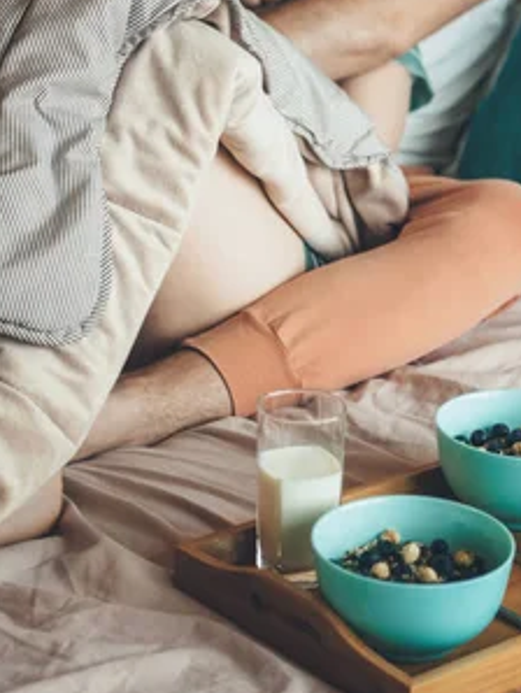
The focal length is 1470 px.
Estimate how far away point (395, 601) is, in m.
0.98
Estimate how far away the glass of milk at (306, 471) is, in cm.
111.0
